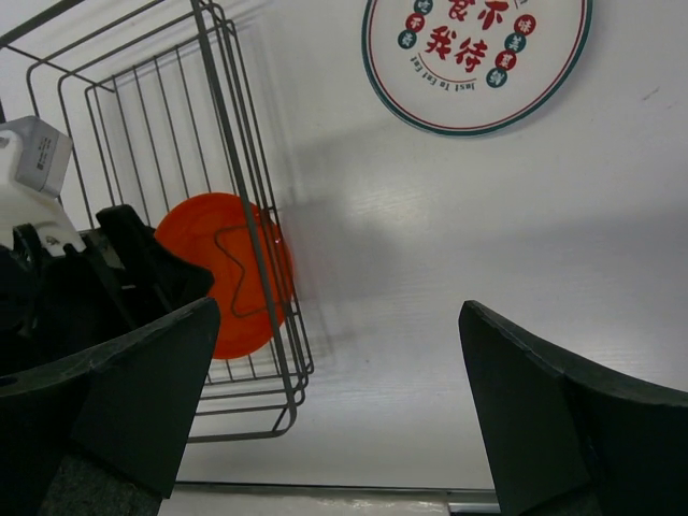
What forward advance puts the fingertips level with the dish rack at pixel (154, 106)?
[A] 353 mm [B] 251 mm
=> A
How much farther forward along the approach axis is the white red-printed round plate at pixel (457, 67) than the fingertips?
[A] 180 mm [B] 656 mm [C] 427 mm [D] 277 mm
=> D
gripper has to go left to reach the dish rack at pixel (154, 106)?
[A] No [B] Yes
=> B
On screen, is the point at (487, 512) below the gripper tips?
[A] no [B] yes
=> B
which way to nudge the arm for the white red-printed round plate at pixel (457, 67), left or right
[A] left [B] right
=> B
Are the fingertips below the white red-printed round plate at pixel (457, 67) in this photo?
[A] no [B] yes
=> B
